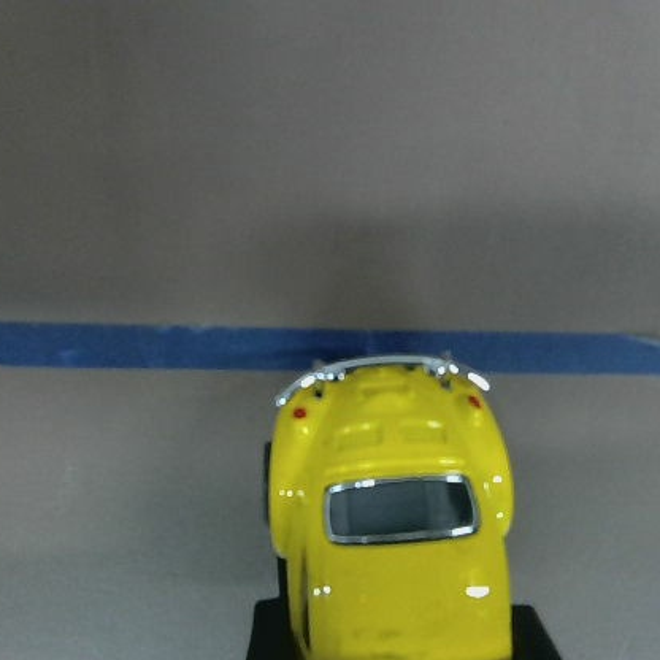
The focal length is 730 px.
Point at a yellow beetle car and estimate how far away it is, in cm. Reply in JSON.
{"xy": [392, 498], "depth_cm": 13.1}
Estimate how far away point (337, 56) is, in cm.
13.9
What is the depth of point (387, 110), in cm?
14.3
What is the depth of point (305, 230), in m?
0.152
